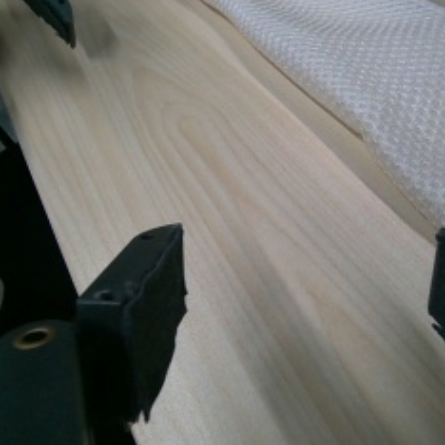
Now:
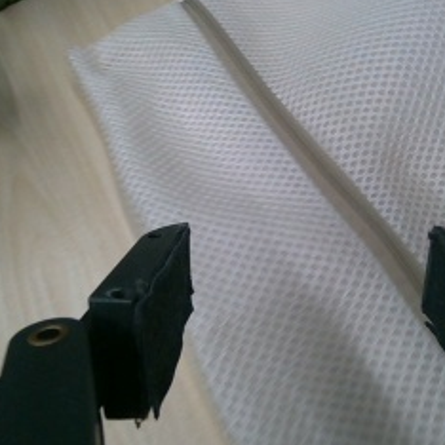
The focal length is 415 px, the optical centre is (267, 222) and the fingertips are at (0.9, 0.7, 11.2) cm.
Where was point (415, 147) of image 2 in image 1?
out of view
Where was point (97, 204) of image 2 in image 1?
[222, 71]
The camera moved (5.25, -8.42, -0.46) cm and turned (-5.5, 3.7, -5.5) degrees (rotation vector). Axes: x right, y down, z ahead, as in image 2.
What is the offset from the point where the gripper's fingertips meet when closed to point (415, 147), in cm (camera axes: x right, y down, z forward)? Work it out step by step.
In image 1: out of view, so can't triangulate
Depth ≈ 17.9 cm
Right of the camera = (x - centre x) * depth / focal length = (415 - 267) * 17.9 / 415 = 6.4 cm
Down from the camera = (y - centre y) * depth / focal length = (147 - 222) * 17.9 / 415 = -3.2 cm
Offset = (right, down, depth) - fingertips = (6.4, -3.2, 17.9) - (0.9, 0.7, 11.2) = (5.5, -3.9, 6.7) cm
Would the fingertips close on that exact spot? no
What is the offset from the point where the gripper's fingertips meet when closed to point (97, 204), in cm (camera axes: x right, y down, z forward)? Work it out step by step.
In image 1: (222, 71)
Lens distortion: small
Corrected for the turn = (222, 71) rotated by (5.5, -3.7, 5.5) degrees = (210, 17)
Disparity in y = 17 - 204 = -187 px
Pixels from centre = 17 - 222 = -205 px
Depth = (focal length * move down - pixels from centre * move ahead) / disparity = (415 * (-8.42) - (-205) * (-0.46)) / (-187) = (-3494.3 - 94.3) / (-187) = -3588.6 / (-187) = 19.2 cm
Right of the camera = (x - centre x) * depth / focal length = (97 - 267) * 19.2 / 415 = -7.9 cm
Down from the camera = (y - centre y) * depth / focal length = (204 - 222) * 19.2 / 415 = -0.8 cm
Offset = (right, down, depth) - fingertips = (-7.9, -0.8, 19.2) - (0.9, 0.7, 11.2) = (-8.8, -1.5, 8.0) cm
Would the fingertips close on that exact spot? no
